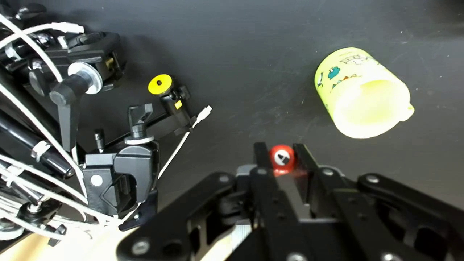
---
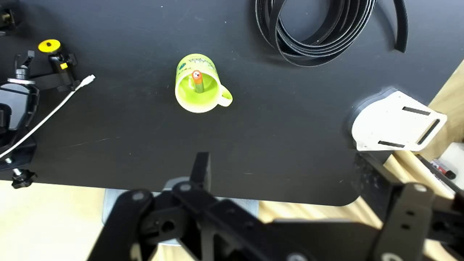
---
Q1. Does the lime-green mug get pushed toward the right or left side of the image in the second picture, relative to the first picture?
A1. Left

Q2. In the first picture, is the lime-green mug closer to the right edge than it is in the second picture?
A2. Yes

